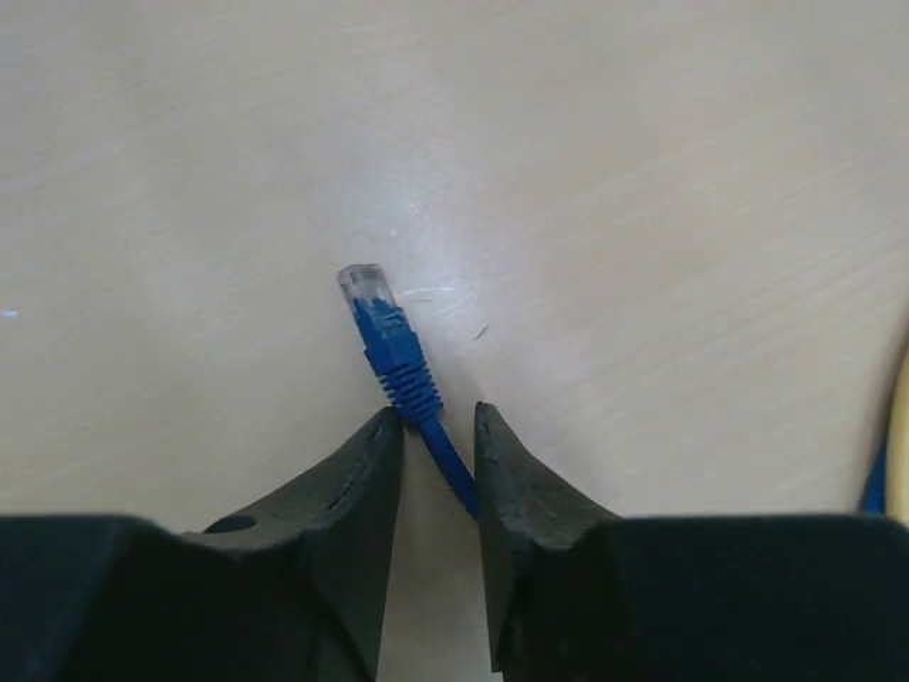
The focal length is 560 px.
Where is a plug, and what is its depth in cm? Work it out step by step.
Pixel: (381, 330)
Edge pixels: (365, 356), (412, 332)
Size in the image = sqrt((412 - 365)^2 + (356 - 332)^2) = 53 px
True size ≈ 1.3 cm
Distance from the camera = focal length * true size / size in the image = 560 * 1.3 / 53 = 13.7 cm
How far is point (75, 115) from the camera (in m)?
0.16
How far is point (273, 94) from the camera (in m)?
0.16
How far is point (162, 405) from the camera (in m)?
0.15
